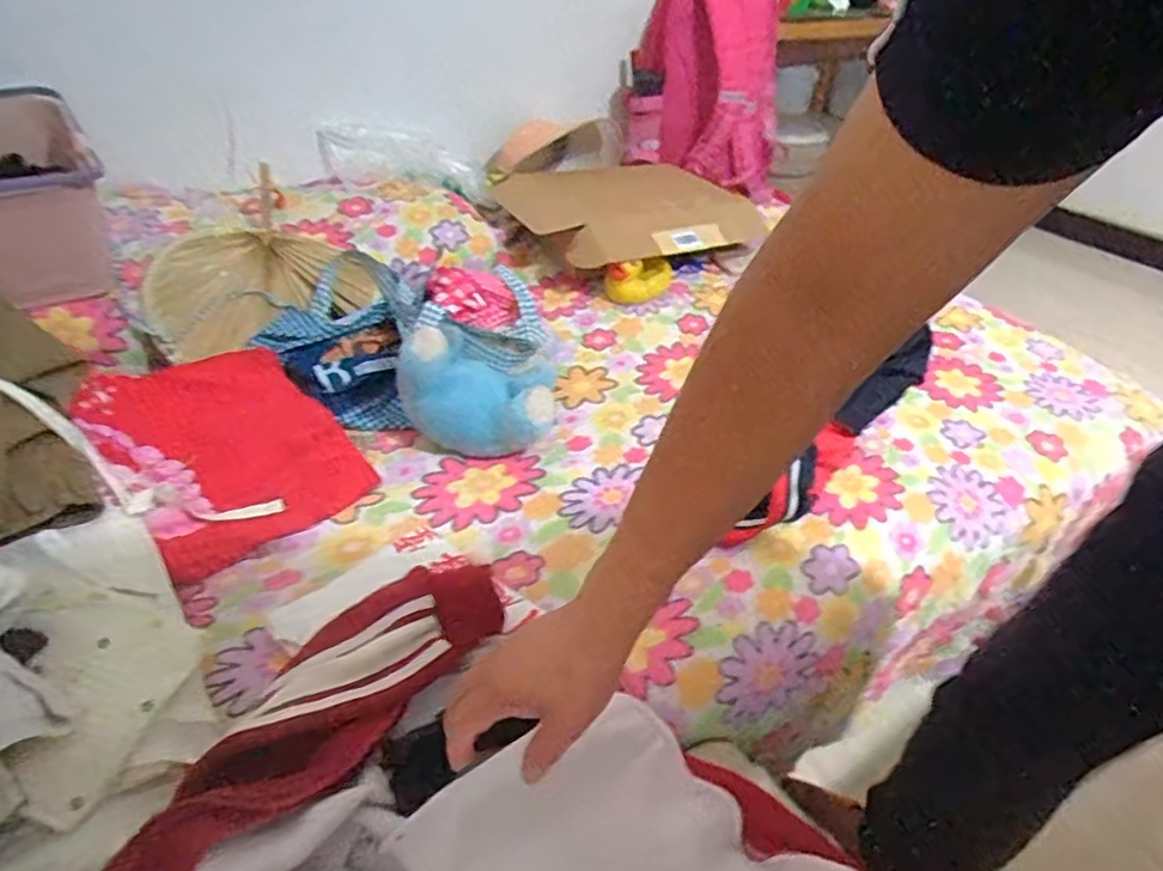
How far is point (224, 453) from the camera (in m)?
0.783
